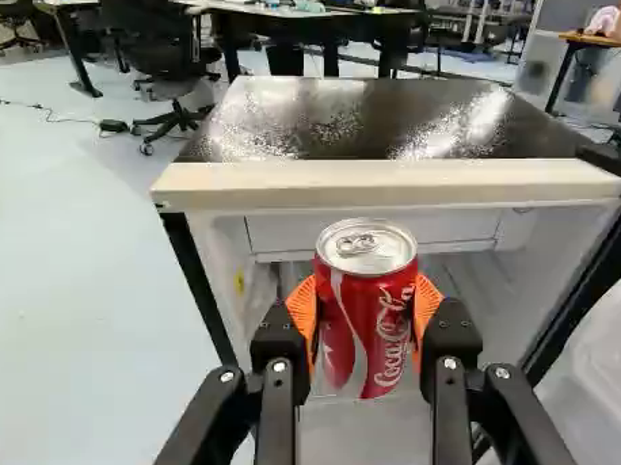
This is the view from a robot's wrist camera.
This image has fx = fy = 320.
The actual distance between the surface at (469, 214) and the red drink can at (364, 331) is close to 11 inches.
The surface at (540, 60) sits 106 inches from the camera.
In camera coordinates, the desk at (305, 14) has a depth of 63 inches.
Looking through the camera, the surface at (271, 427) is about 4 inches away.
